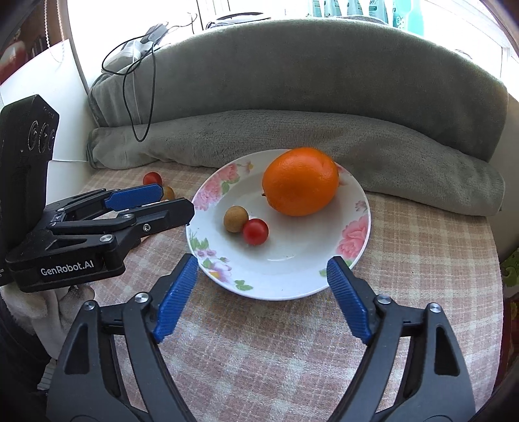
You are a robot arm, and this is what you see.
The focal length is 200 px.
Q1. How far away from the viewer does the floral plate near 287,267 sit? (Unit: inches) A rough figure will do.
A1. 7 inches.

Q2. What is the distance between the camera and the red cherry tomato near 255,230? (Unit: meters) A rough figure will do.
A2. 0.18 meters.

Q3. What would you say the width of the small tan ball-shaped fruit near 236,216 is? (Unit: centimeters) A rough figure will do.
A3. 2 centimeters.

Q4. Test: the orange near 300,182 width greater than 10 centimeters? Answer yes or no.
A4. No.

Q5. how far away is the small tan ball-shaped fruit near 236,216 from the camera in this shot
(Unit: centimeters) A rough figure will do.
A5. 19 centimeters.

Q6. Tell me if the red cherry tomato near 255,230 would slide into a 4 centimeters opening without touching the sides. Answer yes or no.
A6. Yes.

